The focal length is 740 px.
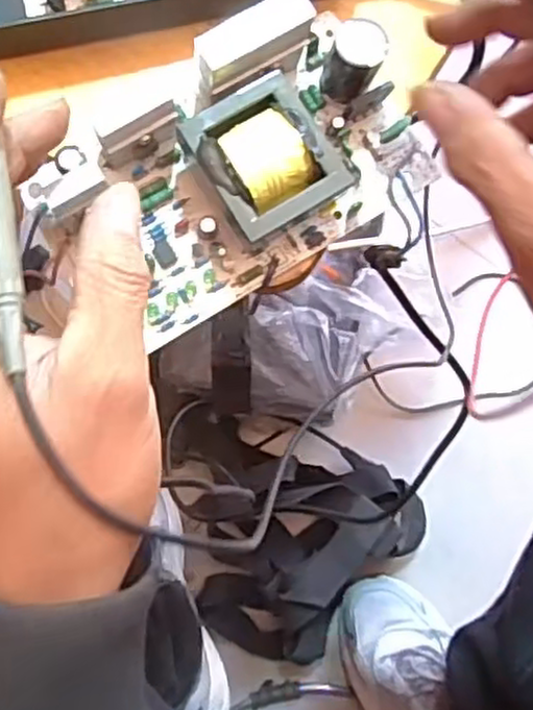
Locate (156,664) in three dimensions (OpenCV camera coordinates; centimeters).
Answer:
(-8.6, 23.0, 60.9)

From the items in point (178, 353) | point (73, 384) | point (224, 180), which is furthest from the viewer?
point (178, 353)

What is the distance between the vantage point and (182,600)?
664mm

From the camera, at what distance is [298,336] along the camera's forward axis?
29.44 inches

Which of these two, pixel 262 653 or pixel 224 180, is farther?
pixel 262 653

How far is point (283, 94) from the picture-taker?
0.276 meters

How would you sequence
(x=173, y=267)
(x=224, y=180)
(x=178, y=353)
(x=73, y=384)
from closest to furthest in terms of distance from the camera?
(x=73, y=384), (x=224, y=180), (x=173, y=267), (x=178, y=353)

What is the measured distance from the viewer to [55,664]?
0.231 m

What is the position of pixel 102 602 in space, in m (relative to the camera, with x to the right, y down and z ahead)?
(-0.049, 0.071, 0.230)

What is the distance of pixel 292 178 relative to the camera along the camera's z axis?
0.276 m

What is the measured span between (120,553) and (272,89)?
173mm

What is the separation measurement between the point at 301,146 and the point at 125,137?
0.069m

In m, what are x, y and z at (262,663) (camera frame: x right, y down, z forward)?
(-0.008, 0.307, 0.822)

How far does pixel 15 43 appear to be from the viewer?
31.8 cm

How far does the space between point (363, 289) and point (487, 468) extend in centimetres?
23.2

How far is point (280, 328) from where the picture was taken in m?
0.740

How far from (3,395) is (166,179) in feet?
0.432

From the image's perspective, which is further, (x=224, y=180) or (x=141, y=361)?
(x=224, y=180)

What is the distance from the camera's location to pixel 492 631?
0.663 meters

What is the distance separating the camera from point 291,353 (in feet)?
2.420

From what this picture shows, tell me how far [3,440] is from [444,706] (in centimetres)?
57.8

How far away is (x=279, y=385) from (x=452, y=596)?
296mm
